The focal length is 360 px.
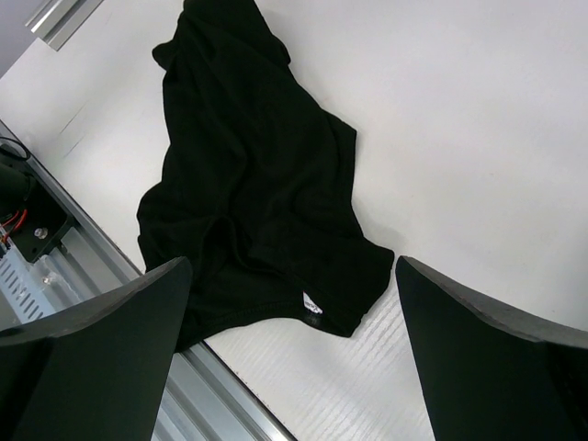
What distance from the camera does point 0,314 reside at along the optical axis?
1.317 ft

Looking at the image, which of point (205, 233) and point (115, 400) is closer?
point (115, 400)

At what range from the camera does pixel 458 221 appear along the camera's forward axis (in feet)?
0.934

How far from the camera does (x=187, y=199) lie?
0.346 metres

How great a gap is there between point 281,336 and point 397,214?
14.1cm

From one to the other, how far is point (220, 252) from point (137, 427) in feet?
0.683

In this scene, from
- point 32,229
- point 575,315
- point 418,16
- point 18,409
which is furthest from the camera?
point 32,229

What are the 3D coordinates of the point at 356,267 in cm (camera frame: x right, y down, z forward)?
(4.6, 3.2, 27.2)

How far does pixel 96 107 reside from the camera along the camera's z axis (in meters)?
0.466

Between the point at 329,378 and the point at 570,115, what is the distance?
284mm

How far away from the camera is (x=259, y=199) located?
0.334m

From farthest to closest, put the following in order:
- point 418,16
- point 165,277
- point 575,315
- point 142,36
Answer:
1. point 142,36
2. point 418,16
3. point 575,315
4. point 165,277

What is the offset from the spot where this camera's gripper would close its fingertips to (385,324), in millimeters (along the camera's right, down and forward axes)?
(71, 59, 127)

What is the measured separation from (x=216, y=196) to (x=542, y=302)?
27.7 centimetres

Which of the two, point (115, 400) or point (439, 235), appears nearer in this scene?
point (115, 400)

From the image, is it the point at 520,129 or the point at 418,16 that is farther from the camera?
the point at 418,16

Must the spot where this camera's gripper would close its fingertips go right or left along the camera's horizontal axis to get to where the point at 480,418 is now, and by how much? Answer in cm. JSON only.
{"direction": "right", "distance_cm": 4.5}

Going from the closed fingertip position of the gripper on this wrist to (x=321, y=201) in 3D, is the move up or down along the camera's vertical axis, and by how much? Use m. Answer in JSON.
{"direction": "up", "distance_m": 0.038}

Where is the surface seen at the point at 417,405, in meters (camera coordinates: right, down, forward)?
(0.087, 0.128, 0.253)

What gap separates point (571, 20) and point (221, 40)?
308mm

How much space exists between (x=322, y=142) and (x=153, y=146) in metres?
0.207

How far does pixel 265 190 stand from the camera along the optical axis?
0.335 metres

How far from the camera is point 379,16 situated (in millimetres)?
374

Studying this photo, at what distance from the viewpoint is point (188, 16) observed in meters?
0.335

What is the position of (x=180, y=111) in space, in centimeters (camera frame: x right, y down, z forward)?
(-11.2, -11.1, 34.9)

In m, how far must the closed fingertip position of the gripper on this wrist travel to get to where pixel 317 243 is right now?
0.138

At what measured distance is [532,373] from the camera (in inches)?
2.58
